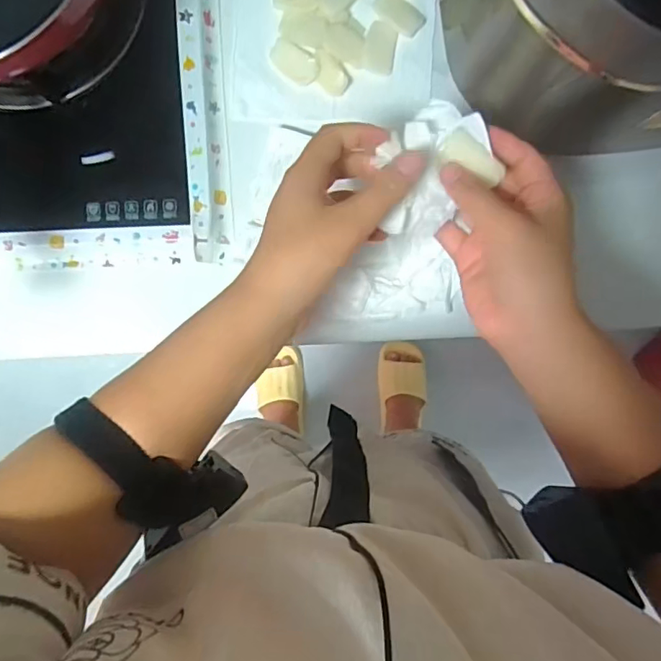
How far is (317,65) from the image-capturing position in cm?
47.5

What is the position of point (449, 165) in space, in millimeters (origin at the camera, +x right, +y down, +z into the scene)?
(76, -106, 350)

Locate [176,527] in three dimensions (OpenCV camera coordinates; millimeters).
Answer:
(-94, 119, 331)

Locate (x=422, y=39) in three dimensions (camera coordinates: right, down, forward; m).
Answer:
(0.081, -0.256, 0.480)

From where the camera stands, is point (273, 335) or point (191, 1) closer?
point (273, 335)

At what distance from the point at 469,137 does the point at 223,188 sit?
0.23 meters

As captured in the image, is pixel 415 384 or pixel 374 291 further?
pixel 415 384

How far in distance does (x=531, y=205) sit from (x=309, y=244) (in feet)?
0.48

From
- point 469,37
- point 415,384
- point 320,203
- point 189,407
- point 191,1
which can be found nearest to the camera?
point 189,407

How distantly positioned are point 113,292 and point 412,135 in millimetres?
301

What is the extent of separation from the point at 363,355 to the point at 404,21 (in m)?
0.91

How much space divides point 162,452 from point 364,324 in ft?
0.76

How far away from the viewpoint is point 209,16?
478 mm

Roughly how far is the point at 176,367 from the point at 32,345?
28.0 centimetres

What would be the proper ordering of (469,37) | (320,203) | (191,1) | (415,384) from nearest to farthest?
(320,203) < (469,37) < (191,1) < (415,384)

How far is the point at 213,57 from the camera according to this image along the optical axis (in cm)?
47.7

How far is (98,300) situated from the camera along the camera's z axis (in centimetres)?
49.4

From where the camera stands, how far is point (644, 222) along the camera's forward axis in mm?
531

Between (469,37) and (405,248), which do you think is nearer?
(469,37)

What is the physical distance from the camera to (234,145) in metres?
0.48

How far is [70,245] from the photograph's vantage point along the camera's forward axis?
47.3 cm

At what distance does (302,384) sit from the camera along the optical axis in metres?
1.28

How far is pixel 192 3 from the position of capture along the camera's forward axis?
475 millimetres
